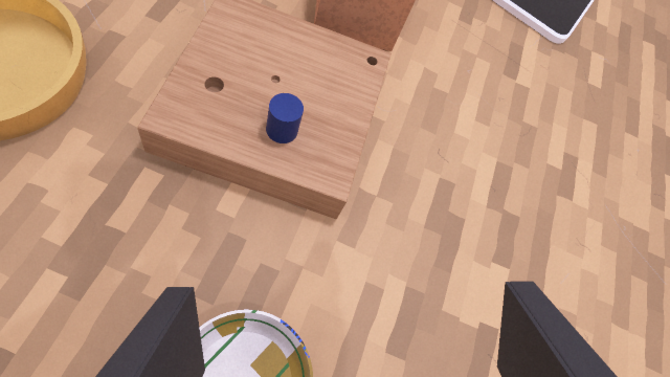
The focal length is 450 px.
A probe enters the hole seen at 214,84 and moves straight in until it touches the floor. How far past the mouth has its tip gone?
Approximately 0.8 cm.
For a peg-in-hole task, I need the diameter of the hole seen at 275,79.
Approximately 0.5 cm.
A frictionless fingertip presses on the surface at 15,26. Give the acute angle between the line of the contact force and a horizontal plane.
Approximately 90 degrees.
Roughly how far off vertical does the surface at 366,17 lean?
Approximately 0 degrees.
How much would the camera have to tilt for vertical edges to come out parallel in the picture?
Approximately 62 degrees.
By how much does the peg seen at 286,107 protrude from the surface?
Approximately 2.0 cm.
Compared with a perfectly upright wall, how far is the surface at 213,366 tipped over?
Approximately 90 degrees.
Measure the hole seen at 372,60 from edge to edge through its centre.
Approximately 0.6 cm.
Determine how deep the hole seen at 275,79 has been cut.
Approximately 0.3 cm.
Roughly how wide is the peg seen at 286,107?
Approximately 1.6 cm.
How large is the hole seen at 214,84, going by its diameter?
Approximately 1.0 cm.
